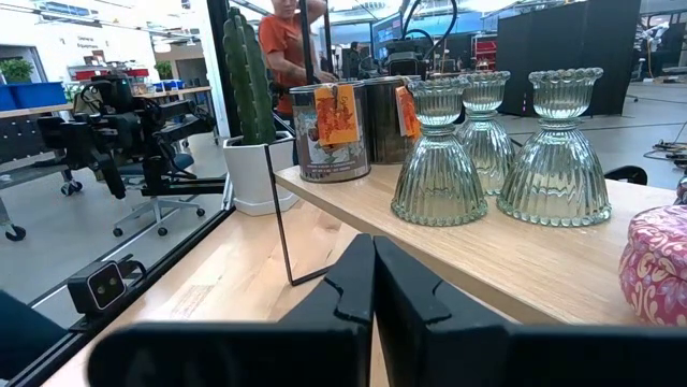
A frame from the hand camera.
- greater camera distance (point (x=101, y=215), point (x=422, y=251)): point (x=101, y=215)
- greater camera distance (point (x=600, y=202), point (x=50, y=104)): point (x=50, y=104)
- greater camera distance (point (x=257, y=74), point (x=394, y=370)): point (x=257, y=74)
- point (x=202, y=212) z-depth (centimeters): 273
